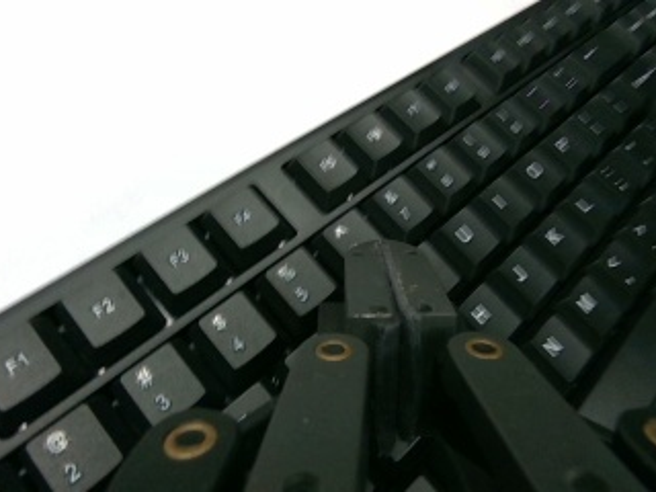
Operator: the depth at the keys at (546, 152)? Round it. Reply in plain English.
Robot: It's about 0.15 metres away.
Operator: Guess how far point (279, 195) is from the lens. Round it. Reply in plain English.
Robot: Maybe 0.12 metres.
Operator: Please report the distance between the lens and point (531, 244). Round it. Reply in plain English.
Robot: About 0.13 metres.
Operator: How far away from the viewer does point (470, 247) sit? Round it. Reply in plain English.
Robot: Looks like 0.12 metres.
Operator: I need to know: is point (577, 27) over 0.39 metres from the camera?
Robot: nope
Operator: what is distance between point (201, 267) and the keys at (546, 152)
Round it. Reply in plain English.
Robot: Estimated: 0.12 metres.
